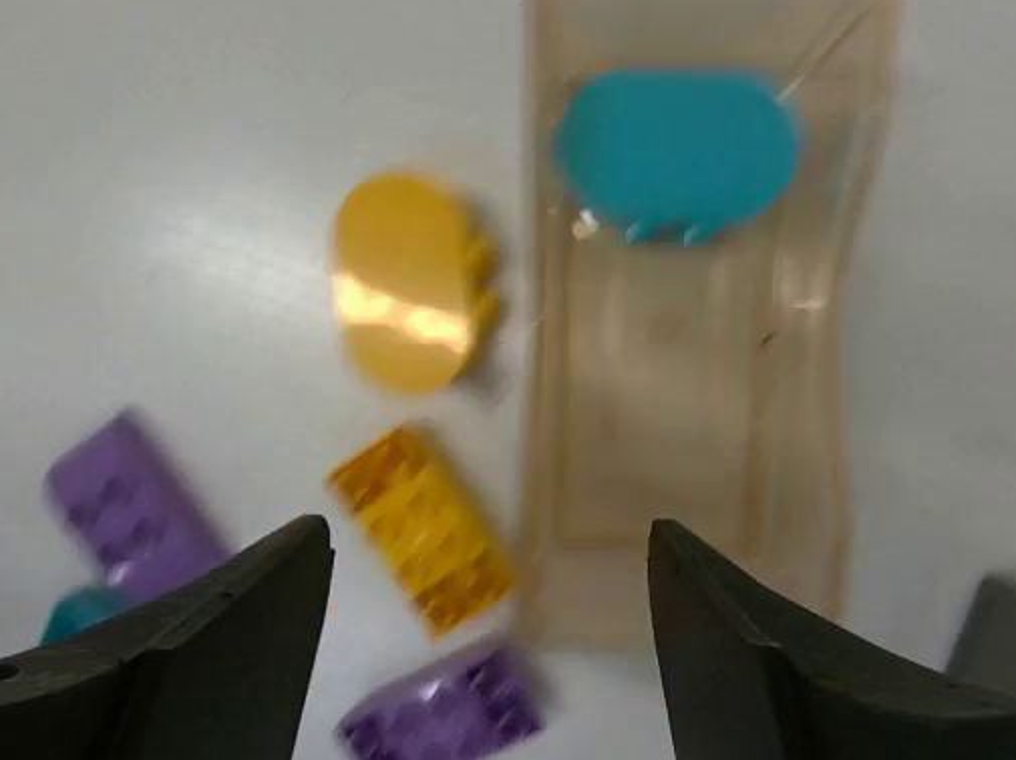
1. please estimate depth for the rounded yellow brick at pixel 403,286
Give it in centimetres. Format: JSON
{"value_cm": 22.2}
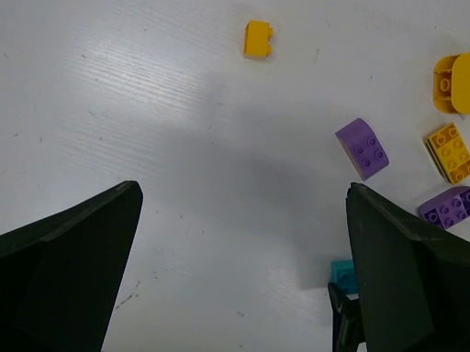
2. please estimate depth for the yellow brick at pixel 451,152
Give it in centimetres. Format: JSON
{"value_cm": 38.6}
